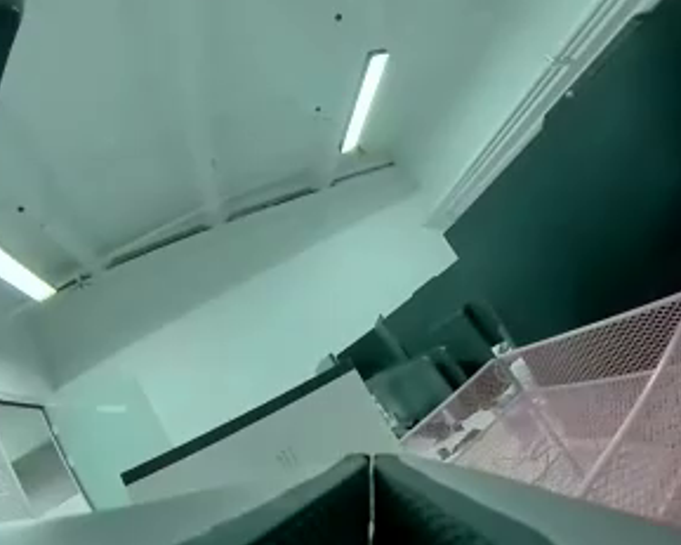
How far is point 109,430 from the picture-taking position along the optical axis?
2808mm

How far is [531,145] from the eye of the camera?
27.1cm

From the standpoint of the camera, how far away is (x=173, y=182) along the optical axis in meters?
3.188

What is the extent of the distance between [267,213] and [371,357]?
2.558m

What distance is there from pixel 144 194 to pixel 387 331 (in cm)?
279.9

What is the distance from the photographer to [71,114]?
2.031m

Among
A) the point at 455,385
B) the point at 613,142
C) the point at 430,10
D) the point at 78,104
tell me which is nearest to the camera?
the point at 613,142

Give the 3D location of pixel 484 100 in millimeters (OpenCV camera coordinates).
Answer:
(1363, -1675, 3057)

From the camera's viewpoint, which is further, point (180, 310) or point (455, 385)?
point (180, 310)

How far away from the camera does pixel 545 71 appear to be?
2.270 meters

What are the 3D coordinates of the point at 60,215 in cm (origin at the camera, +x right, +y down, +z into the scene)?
(-241.5, -46.8, 267.4)

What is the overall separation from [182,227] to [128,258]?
0.647 m

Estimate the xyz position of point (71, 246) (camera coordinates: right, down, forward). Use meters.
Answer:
(-2.449, -0.223, 2.890)

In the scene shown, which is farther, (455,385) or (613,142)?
(455,385)

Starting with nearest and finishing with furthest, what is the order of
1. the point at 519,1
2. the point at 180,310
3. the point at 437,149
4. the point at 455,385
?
the point at 455,385
the point at 519,1
the point at 180,310
the point at 437,149

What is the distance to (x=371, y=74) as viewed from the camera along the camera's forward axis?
2.465 m

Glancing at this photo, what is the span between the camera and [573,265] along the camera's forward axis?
0.275m

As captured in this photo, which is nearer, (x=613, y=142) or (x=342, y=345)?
(x=613, y=142)

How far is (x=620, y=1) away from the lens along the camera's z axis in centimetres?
164.0

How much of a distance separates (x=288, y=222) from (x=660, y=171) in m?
3.859

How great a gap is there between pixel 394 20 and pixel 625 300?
10.807 ft

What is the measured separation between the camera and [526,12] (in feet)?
7.486

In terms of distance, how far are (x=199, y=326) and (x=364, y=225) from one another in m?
2.069
